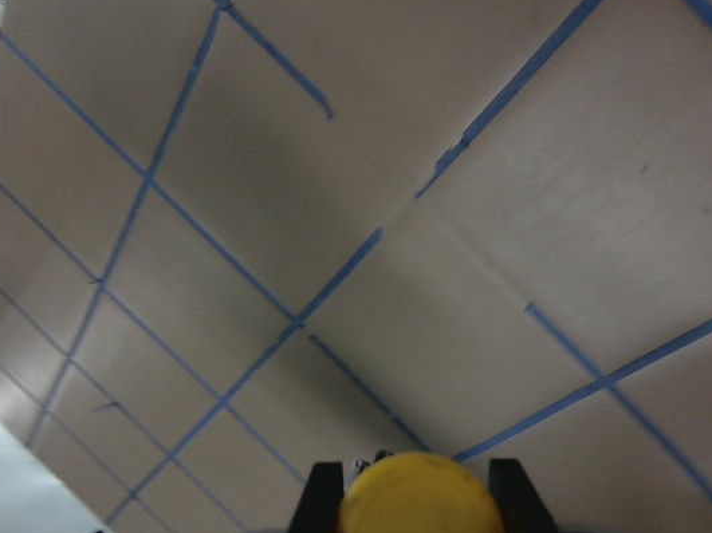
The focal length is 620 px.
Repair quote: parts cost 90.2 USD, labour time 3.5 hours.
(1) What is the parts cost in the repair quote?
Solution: 90.2 USD
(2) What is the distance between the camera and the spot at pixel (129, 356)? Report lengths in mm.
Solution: ~953mm
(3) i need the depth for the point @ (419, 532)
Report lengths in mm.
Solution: ~131mm
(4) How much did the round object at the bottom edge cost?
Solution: The photo doesn't show what it cost, so I can't tell.
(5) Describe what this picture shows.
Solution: It shows a dim, pale beige surface crossed by blue lines, some of them broken, with a rounded yellow-orange object between dark parts at the bottom edge and a whitish area in the lower left corner.
